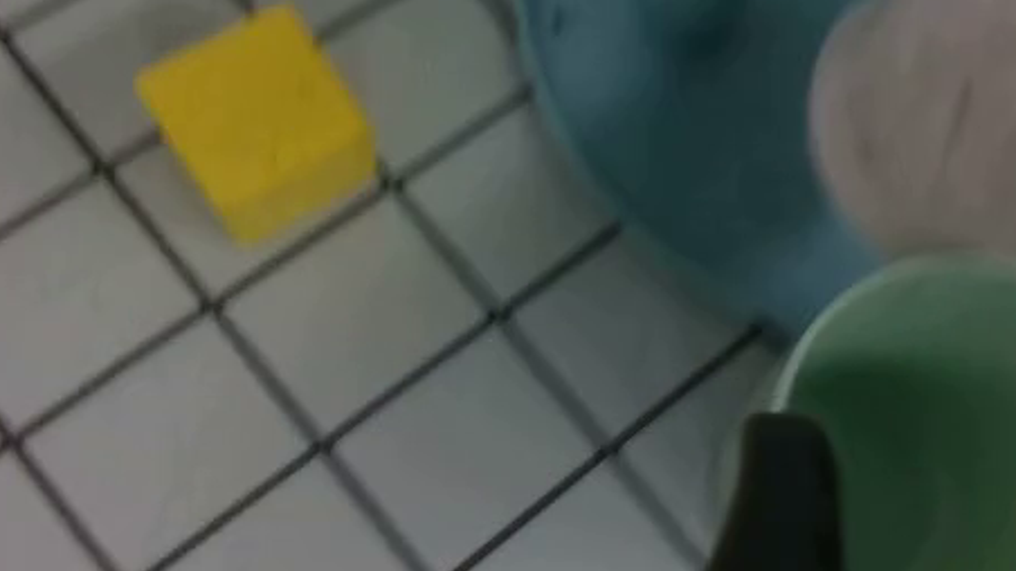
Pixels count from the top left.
If an object sitting exactly at the photo's centre swapped places with the yellow cube at column 261, row 122, which way would the yellow cube at column 261, row 122 move, right or left?
right
Would you need to subtract from the yellow cube at column 261, row 122's x-coordinate to reach the centre's x?
no
